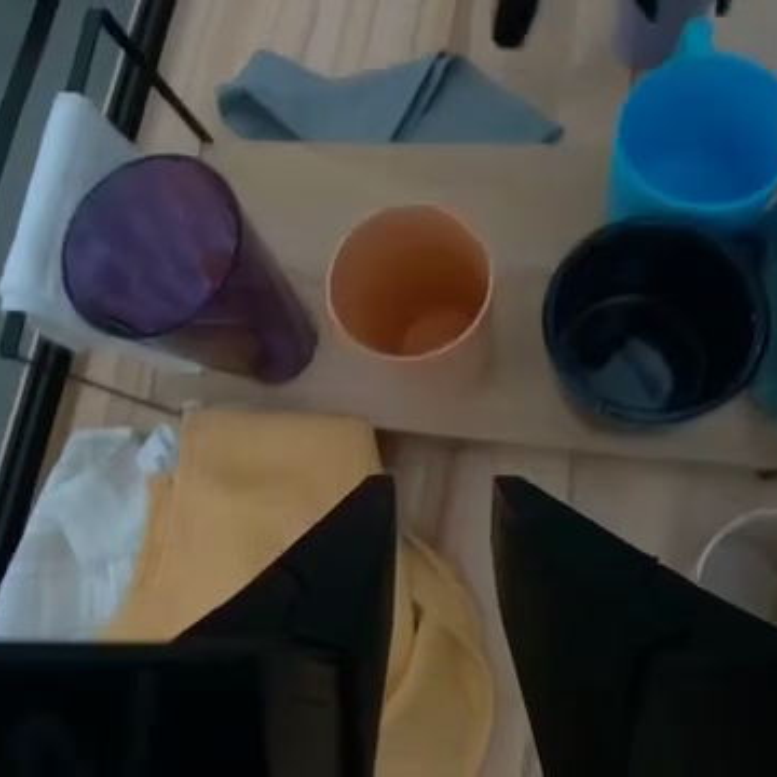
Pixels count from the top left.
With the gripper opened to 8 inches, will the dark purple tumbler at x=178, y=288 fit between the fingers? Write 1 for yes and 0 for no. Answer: 1
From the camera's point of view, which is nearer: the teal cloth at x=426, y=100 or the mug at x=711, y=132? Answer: the mug
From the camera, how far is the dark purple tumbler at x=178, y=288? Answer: 14.7 inches
